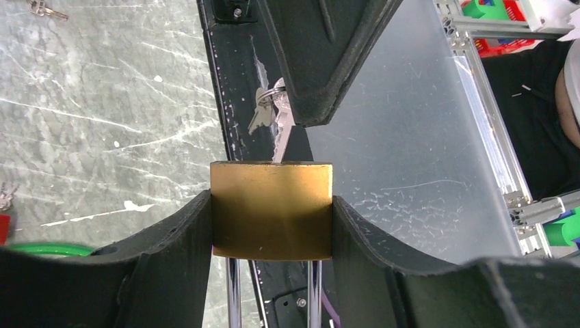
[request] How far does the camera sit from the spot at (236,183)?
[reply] around 132 mm
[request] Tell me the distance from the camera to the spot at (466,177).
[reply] around 555 mm
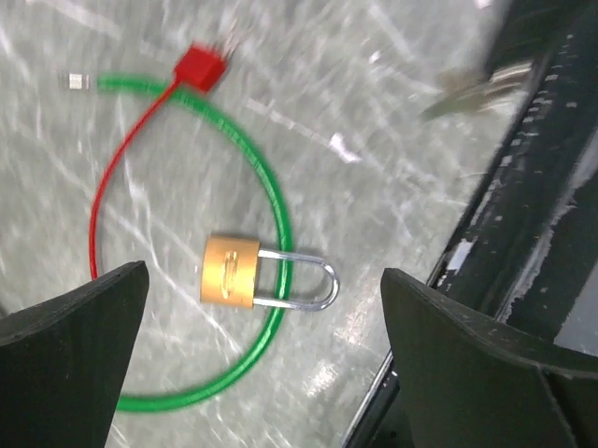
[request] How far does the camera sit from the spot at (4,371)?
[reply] around 70 mm
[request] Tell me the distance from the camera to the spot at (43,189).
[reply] around 335 mm
